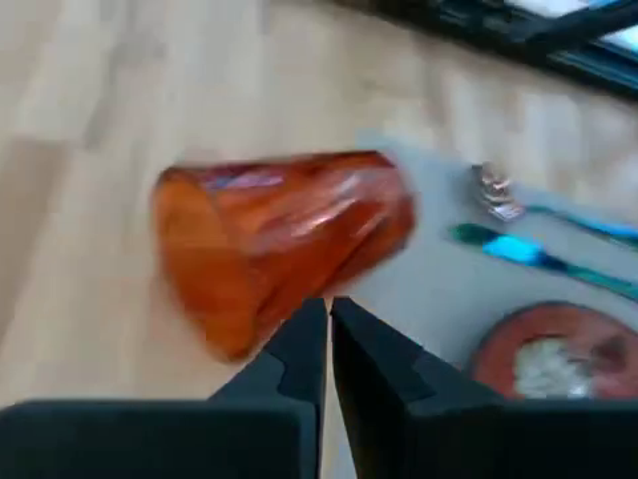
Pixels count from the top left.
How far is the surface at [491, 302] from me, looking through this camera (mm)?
309 mm
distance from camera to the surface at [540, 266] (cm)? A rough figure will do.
35 cm
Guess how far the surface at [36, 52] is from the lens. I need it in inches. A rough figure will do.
10 in
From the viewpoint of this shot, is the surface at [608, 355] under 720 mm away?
yes
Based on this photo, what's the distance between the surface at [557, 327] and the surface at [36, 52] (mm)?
384 mm
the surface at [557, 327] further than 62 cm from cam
no
